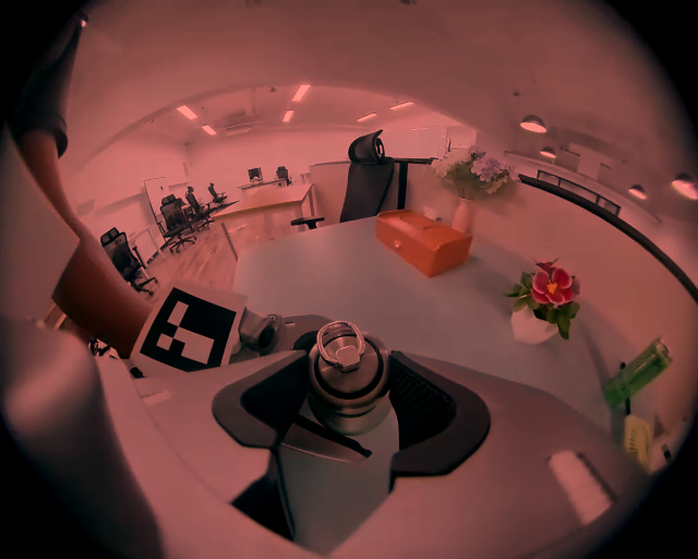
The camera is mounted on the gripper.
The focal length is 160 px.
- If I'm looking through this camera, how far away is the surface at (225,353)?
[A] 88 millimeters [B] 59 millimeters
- A
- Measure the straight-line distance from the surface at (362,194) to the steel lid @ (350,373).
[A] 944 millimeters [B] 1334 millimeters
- A
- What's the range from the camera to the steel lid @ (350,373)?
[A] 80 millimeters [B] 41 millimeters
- A
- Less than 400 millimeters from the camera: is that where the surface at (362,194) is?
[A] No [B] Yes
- A
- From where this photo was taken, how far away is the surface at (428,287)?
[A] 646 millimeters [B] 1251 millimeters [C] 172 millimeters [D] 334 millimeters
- D
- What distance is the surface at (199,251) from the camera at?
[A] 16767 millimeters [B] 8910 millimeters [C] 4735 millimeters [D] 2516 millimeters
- D
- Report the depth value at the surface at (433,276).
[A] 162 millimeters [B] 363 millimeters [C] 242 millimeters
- B
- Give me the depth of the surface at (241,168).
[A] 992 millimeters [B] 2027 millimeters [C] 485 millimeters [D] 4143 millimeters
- D
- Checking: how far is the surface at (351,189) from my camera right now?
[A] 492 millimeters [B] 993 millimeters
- B
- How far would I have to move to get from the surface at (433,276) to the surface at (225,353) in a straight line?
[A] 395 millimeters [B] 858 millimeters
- A
